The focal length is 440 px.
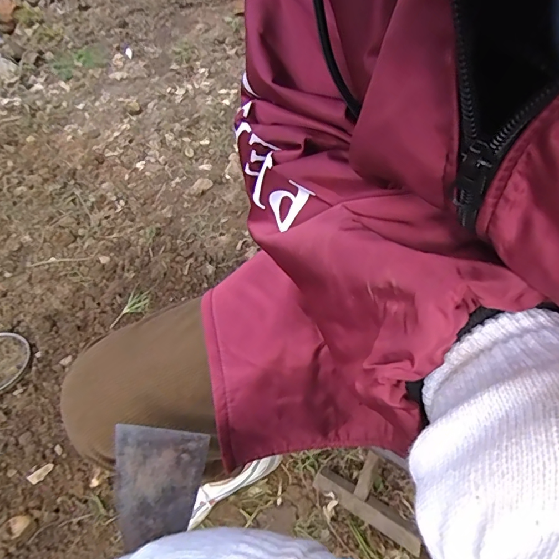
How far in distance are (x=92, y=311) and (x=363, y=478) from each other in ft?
2.022

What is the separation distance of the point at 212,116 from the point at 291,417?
1.105 metres

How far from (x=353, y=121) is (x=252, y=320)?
0.176m

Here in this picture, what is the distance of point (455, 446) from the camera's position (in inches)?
5.56

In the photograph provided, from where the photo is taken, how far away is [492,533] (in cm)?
11.7

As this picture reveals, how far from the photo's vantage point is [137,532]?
246 millimetres

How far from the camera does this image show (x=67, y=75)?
155.8 cm

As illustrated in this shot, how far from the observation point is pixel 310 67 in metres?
0.263

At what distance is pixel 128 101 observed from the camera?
1.392 m

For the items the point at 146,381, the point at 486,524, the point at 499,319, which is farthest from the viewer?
the point at 146,381

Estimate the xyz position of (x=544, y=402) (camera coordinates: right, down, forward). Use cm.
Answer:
(7.3, 3.4, 12.0)

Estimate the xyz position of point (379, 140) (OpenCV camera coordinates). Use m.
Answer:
(0.036, -0.049, 0.155)

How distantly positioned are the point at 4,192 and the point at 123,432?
1119mm

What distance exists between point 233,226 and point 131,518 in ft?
2.736

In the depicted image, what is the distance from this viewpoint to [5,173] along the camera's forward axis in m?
1.239

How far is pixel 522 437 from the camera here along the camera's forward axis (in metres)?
0.118

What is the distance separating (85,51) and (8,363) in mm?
1291

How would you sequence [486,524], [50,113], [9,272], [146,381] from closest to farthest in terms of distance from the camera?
[486,524], [146,381], [9,272], [50,113]

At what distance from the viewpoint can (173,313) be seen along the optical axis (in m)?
0.375

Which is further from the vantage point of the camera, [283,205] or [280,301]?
[280,301]

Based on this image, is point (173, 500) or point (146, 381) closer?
point (173, 500)

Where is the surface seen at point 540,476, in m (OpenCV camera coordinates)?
(0.066, 0.049, 0.110)

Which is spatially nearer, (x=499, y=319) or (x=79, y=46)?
(x=499, y=319)
